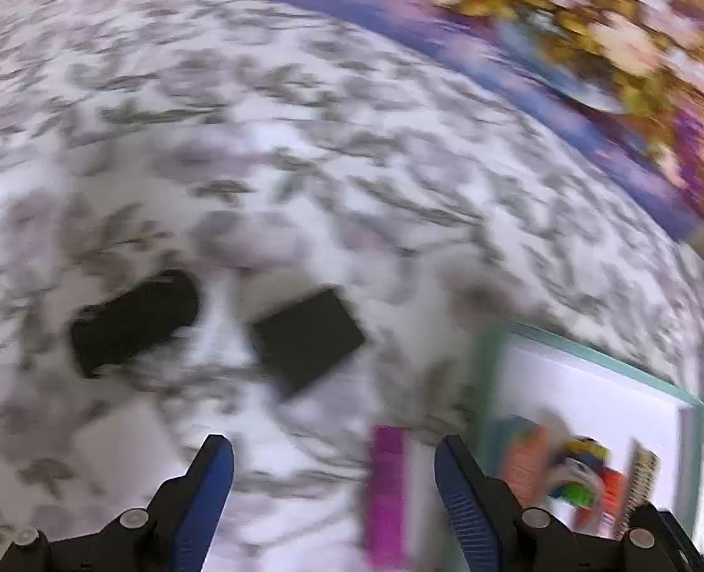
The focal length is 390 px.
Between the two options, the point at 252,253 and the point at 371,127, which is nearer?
the point at 252,253

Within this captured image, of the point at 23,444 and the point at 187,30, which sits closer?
the point at 23,444

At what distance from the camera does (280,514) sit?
0.550ft

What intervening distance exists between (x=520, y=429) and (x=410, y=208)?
157mm

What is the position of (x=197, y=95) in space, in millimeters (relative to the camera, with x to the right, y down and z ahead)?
(-113, -149, 257)

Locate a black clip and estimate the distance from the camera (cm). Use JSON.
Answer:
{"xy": [136, 319], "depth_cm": 16.3}

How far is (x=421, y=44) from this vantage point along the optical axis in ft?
1.143

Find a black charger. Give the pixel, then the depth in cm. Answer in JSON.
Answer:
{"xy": [308, 344], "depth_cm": 17.8}

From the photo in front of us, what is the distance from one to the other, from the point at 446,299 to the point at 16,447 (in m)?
0.270

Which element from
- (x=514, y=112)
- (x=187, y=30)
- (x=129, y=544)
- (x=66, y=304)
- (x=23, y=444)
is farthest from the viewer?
(x=514, y=112)

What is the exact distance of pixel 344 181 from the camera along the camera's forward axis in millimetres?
254

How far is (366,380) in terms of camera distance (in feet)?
0.680

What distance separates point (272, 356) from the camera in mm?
169

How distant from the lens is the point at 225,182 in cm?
23.2

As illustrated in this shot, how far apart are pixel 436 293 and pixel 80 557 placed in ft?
0.736

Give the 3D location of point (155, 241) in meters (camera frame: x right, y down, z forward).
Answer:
(-0.112, -0.028, 0.205)

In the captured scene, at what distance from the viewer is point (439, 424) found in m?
0.209

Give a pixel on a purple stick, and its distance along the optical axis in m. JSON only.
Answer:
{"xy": [387, 497], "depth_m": 0.177}

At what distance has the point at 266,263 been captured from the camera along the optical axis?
21.8 cm

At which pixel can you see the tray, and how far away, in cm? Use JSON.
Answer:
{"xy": [489, 414], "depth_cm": 19.0}

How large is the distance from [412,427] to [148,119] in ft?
0.892
